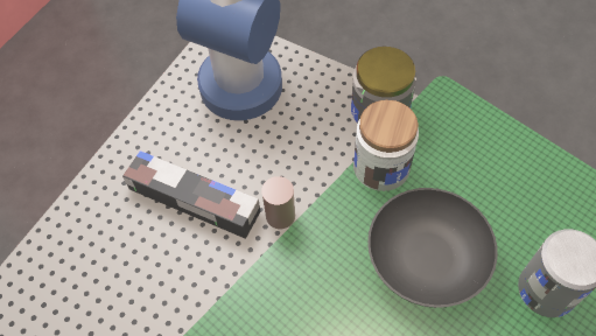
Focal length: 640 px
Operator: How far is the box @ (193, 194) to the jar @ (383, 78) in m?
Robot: The distance is about 0.300 meters.
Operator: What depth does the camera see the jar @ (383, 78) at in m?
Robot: 0.868 meters.
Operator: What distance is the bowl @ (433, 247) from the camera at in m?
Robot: About 0.849 meters from the camera.
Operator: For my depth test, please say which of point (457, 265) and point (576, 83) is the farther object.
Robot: That would be point (576, 83).
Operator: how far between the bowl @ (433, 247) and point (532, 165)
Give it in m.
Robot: It's about 0.201 meters.
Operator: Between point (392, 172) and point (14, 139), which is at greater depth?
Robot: That's point (14, 139).
